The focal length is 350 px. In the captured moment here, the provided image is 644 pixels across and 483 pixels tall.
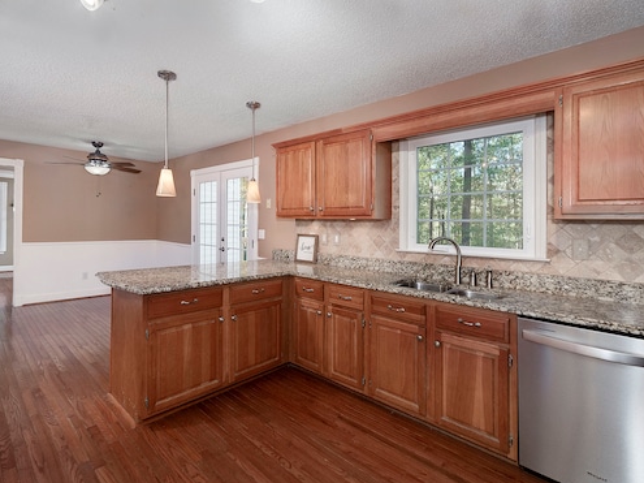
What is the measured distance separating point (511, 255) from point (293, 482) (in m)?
2.11

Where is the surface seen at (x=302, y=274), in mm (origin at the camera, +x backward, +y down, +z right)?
(-3117, 289, -187)

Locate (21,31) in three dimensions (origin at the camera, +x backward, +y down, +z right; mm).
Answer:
(-2084, -1319, -1898)

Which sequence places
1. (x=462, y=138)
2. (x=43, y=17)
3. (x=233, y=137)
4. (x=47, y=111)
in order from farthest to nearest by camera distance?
1. (x=233, y=137)
2. (x=47, y=111)
3. (x=462, y=138)
4. (x=43, y=17)

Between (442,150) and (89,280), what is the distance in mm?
6024

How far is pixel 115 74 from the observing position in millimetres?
2742

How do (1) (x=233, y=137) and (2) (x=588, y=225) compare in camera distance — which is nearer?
(2) (x=588, y=225)

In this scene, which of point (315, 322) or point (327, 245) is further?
point (327, 245)

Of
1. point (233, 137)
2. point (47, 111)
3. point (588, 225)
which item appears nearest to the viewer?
point (588, 225)

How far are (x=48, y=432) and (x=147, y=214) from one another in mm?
5183

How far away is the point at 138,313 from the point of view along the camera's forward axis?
7.32ft

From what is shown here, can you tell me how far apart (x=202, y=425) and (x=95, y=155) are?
408cm

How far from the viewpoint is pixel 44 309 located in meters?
5.02

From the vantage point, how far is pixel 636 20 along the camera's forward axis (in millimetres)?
2218

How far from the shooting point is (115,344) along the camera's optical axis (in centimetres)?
251

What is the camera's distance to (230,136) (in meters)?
4.70

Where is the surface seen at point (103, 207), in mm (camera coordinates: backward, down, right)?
(-6056, -608, -3957)

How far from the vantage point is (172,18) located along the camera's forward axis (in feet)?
6.61

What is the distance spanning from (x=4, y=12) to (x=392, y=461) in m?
3.41

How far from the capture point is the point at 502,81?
9.08ft

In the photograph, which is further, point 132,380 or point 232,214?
point 232,214

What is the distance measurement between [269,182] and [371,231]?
1.60 meters

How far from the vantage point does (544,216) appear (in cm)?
260
